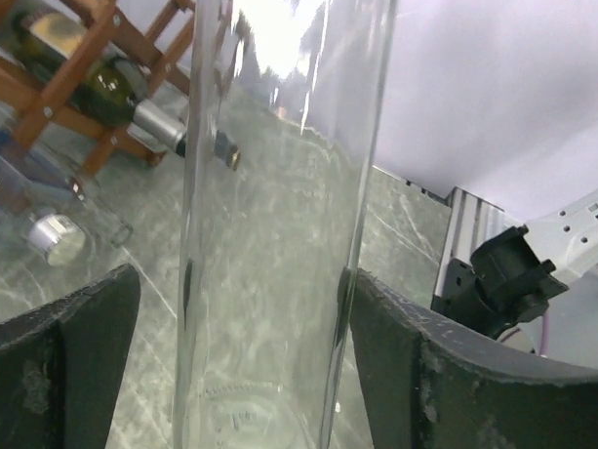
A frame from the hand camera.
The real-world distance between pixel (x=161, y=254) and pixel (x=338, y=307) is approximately 38.3 centimetres.
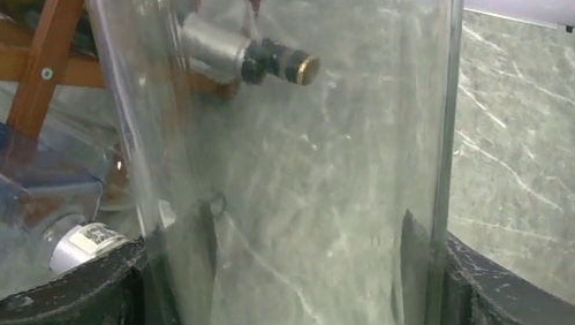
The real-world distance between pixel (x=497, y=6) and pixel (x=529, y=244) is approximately 39.1 centimetres.
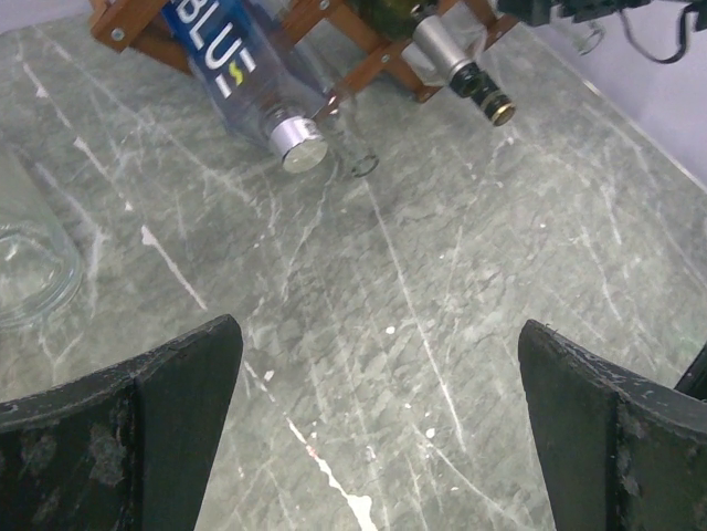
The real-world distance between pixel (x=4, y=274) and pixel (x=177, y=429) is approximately 37.3 centimetres.
